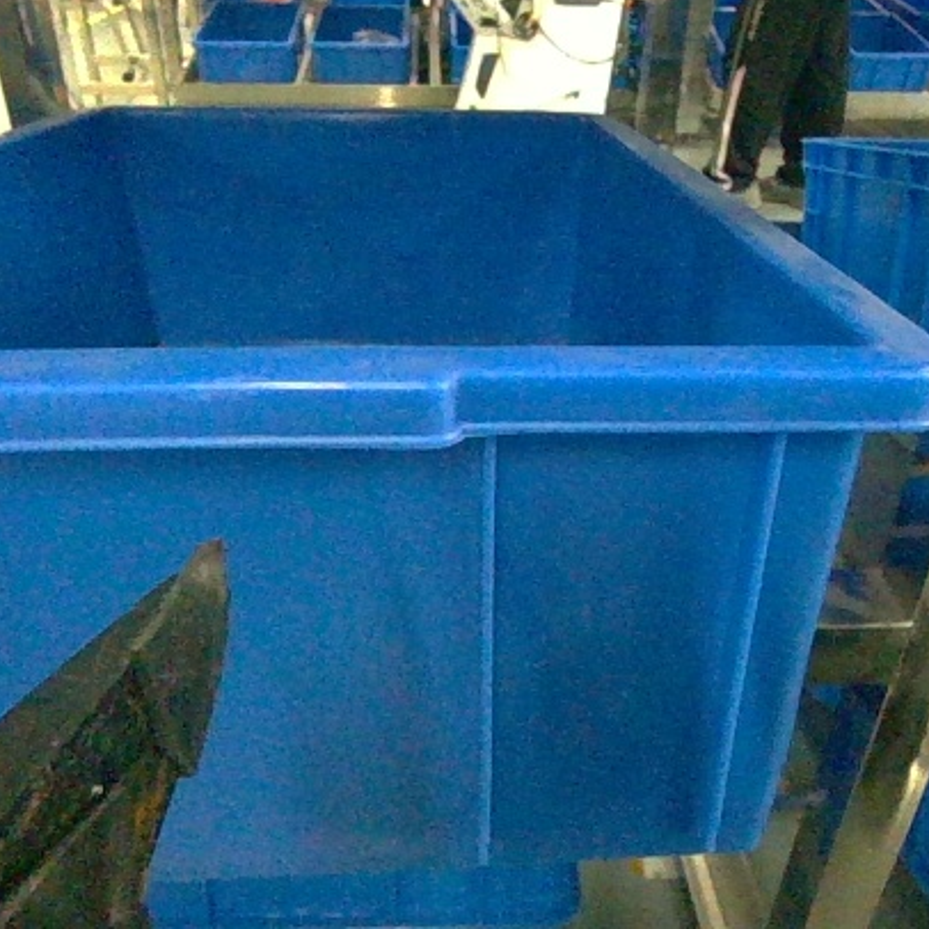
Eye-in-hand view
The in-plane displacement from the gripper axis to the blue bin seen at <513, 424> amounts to 1.0 centimetres left and 3.7 centimetres down.
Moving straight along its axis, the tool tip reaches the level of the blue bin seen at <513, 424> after 9.7 centimetres.
